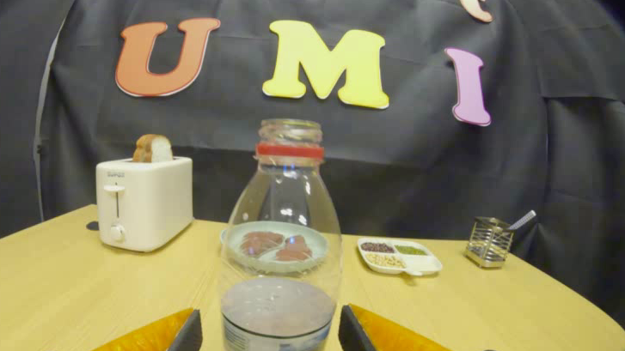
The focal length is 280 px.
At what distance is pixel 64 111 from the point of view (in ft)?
1.896

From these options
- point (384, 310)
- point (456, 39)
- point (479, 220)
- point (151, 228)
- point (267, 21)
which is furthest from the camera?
point (456, 39)

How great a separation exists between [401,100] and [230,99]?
46.4 cm

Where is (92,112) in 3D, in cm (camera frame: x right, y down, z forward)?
(-60.1, -22.9, 59.7)

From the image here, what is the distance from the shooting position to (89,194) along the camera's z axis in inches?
24.21

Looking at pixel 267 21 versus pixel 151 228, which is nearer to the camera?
pixel 151 228

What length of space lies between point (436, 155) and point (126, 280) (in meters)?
0.815

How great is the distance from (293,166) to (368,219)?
0.659 m

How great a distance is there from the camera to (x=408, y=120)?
29.90 inches

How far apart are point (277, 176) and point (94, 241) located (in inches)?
17.18

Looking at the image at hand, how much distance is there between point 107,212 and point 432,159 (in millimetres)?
801

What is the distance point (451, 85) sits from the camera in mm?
784

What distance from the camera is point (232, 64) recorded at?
67.3 centimetres

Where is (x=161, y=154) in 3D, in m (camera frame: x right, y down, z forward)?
(-0.259, -0.047, 0.438)

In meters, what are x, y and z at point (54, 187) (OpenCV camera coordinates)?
(-0.769, 0.012, 0.585)

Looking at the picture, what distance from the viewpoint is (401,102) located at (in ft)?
2.481

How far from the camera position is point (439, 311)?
0.291 m

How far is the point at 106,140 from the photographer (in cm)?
61.0

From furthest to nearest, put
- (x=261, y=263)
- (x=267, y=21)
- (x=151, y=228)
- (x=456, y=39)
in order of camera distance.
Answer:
(x=456, y=39), (x=267, y=21), (x=151, y=228), (x=261, y=263)

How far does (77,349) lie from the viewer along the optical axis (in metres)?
0.123

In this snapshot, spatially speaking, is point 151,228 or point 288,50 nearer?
point 151,228

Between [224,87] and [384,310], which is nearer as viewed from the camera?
[384,310]

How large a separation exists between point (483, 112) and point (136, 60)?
1089 millimetres
